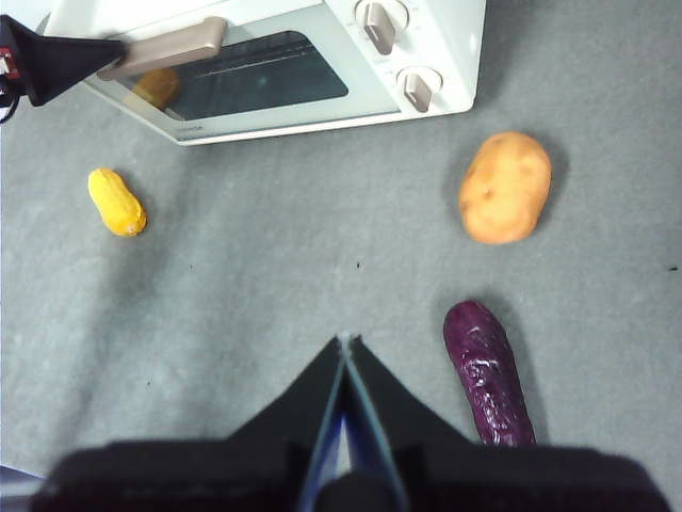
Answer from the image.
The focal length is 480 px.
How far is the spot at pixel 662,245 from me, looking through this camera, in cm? 34.8 centimeters
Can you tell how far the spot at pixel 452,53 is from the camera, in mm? 363 millimeters
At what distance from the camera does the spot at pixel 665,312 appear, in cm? 33.5 centimeters
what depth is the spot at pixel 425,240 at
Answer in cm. 43.4 centimeters
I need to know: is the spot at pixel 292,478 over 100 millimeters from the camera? no
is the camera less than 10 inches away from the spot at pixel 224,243 no
